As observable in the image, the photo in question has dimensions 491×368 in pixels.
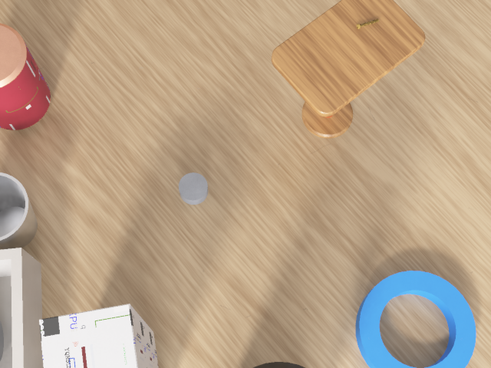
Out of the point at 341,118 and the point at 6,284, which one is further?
the point at 341,118

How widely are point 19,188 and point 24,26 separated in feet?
0.758

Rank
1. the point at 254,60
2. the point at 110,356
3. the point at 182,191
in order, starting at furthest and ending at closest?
the point at 254,60, the point at 182,191, the point at 110,356

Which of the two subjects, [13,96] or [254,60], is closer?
[13,96]

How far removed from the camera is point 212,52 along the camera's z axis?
83.9 cm

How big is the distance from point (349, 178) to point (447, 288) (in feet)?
0.509

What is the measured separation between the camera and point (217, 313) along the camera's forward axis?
2.455 ft

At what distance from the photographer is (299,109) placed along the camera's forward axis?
2.690 ft

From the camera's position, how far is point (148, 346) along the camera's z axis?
65.9 centimetres

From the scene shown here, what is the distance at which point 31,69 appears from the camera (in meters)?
0.733

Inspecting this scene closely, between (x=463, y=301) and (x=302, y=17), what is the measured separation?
1.208ft

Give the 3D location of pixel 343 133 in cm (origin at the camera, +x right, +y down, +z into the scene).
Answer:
(10.8, -5.6, 80.7)

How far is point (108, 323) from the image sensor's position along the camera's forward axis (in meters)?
0.555

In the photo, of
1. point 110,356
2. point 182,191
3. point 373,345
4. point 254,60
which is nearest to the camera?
point 110,356

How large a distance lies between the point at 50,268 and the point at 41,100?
0.179 meters

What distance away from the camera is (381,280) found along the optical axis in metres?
0.762

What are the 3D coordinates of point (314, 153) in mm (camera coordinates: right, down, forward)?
(75, -33, 804)

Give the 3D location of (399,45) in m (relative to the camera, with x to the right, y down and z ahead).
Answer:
(0.140, -0.126, 0.668)

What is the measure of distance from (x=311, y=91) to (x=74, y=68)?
31.3 cm

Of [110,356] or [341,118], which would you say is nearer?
[110,356]

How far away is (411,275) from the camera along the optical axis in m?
0.740

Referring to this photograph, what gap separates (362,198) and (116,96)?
0.966 ft

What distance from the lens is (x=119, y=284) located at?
755 millimetres
